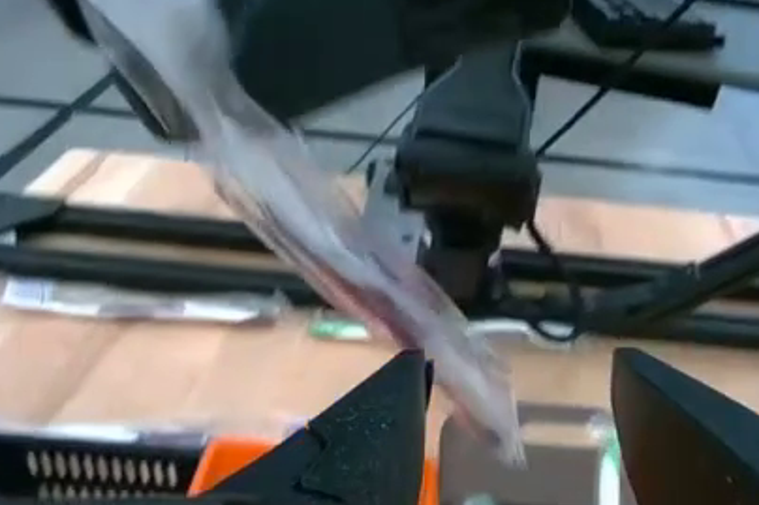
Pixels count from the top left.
**Question:** What's the spacing between the jaw tips and the black basket at column 14, row 466? Tell me briefly.
**Answer:** 30 cm from the fingertips.

